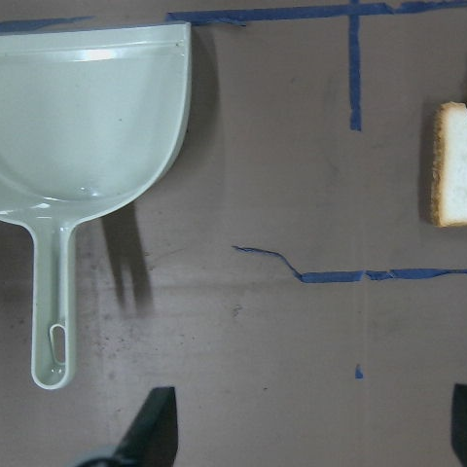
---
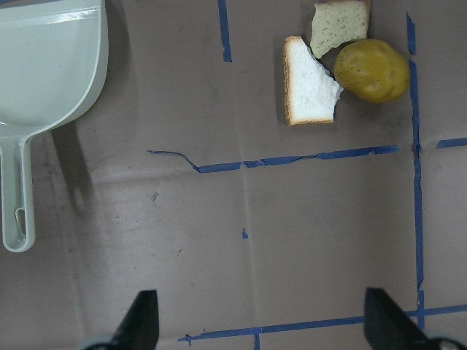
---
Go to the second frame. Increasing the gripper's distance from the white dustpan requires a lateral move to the right.
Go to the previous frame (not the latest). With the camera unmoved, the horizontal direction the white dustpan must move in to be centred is right.
